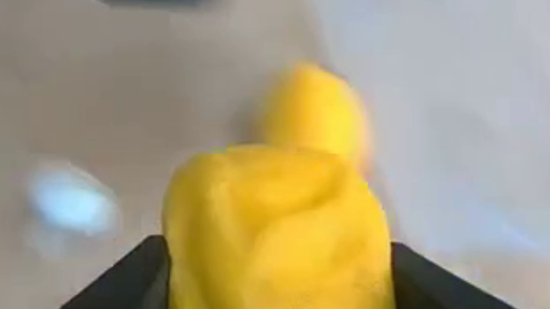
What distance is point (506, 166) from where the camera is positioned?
338 millimetres

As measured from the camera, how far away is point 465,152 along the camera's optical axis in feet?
1.091

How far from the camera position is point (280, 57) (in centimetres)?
31.7

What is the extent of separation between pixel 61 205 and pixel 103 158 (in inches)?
1.18

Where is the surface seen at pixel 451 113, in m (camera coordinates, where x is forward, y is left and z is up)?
(0.339, -0.101, 0.023)

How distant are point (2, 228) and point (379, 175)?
0.188 m

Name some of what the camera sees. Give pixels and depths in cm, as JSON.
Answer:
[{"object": "lemon", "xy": [278, 306], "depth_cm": 8.8}]

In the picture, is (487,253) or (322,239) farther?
(487,253)

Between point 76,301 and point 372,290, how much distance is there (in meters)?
0.046

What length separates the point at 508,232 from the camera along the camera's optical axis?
32.3cm

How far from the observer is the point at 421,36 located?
0.351 m

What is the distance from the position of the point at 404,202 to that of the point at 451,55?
102 millimetres

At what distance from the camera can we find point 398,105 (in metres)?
0.329

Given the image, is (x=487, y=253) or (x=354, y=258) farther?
(x=487, y=253)

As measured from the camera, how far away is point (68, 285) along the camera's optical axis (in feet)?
0.808

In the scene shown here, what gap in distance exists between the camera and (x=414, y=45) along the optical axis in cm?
34.7

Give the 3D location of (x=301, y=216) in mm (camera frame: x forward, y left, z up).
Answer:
(96, -4, -10)

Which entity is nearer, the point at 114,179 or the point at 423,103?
the point at 114,179
